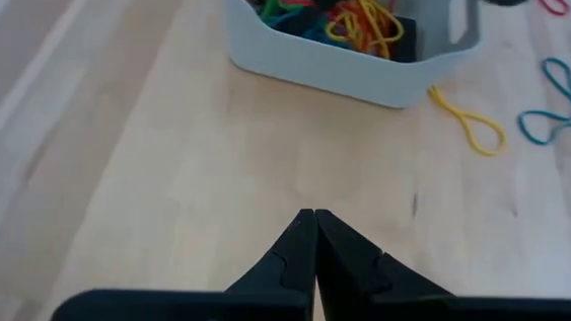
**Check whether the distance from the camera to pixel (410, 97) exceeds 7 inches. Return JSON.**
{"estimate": true}

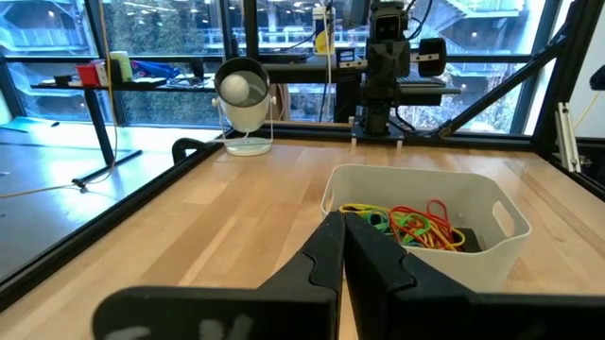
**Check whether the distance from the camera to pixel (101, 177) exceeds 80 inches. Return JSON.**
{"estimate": true}

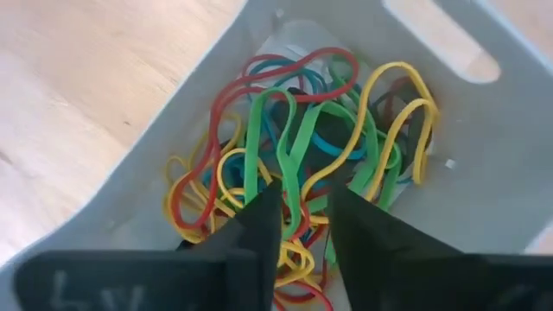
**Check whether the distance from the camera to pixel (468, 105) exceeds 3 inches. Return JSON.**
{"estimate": true}

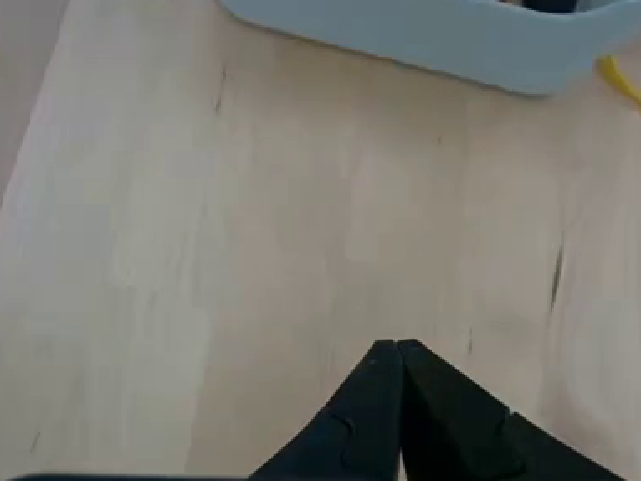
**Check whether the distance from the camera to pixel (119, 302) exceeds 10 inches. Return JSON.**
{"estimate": false}

